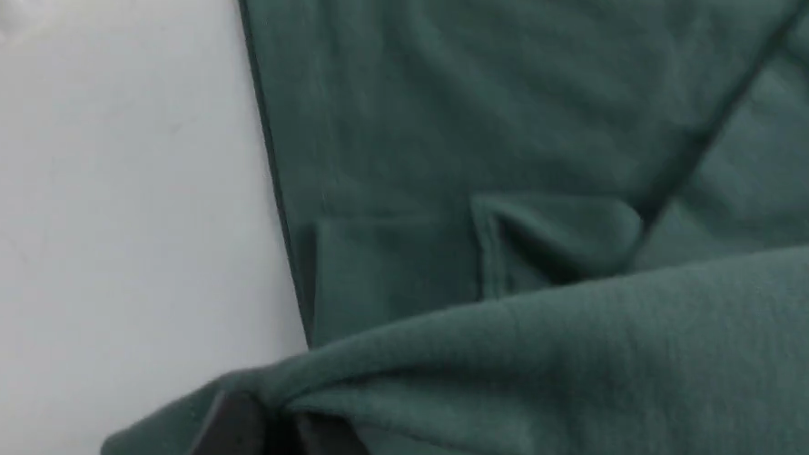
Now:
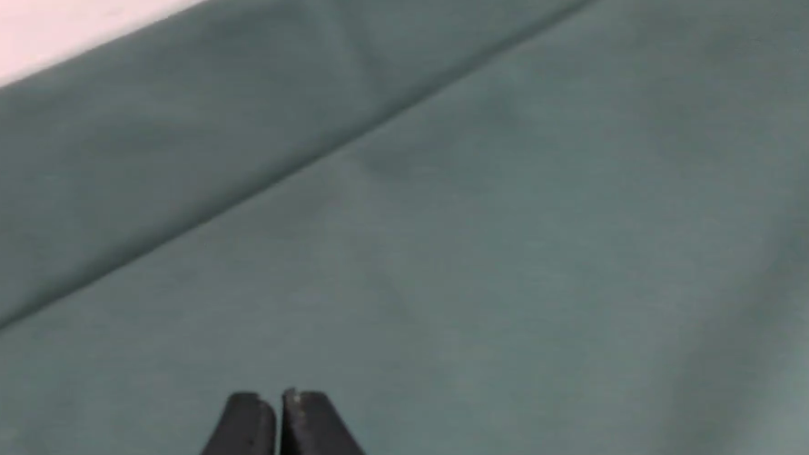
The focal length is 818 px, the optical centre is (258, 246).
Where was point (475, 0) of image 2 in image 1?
out of view
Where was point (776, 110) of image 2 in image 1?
out of view
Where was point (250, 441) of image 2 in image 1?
on the gripper
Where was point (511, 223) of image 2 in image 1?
out of view
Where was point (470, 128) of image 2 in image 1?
out of view
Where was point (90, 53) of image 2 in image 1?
out of view
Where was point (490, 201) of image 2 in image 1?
out of view
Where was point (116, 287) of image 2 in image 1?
out of view
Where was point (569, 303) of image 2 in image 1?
out of view
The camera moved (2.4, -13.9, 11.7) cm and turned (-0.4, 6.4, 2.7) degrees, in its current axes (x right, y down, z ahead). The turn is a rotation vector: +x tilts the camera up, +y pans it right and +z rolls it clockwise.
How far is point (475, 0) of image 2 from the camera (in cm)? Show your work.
Match in image 1: out of view, so can't triangulate
Depth by eye ≈ 17.9 cm
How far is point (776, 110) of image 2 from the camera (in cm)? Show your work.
Match in image 1: out of view, so can't triangulate
Depth by eye ≈ 16.8 cm
